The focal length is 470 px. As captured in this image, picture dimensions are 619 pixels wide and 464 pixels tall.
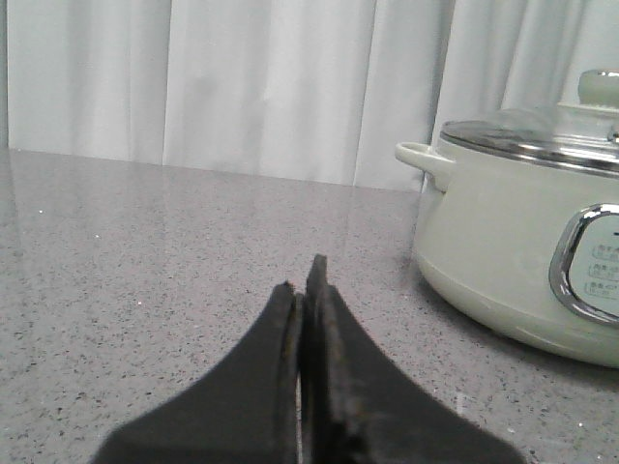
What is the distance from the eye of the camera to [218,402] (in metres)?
0.07

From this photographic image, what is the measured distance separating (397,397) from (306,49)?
716mm

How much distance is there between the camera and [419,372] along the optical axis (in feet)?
0.98

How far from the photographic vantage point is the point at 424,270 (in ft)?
1.28

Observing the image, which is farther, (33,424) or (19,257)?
(19,257)

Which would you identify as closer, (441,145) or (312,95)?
(441,145)

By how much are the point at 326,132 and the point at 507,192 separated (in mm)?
482

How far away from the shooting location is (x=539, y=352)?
33.7 cm

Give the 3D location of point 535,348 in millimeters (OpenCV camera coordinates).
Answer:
(161, 99, 342)

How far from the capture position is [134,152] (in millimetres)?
780

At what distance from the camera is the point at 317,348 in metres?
0.10

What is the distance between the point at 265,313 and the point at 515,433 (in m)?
0.21

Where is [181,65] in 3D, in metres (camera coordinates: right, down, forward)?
(-0.199, -0.224, 0.735)

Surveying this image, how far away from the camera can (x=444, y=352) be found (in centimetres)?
32.4

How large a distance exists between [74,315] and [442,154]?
0.29 m

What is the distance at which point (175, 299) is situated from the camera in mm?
358

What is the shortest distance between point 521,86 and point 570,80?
77 millimetres

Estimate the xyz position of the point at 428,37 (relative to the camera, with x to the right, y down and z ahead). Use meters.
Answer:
(0.180, -0.264, 0.725)

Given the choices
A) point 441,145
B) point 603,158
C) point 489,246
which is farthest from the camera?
point 441,145

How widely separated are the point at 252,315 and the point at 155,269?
11.1cm

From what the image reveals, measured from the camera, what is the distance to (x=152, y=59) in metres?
0.73

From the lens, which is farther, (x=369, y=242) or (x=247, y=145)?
(x=247, y=145)

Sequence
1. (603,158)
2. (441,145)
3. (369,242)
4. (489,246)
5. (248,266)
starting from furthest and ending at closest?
(369,242), (248,266), (441,145), (489,246), (603,158)
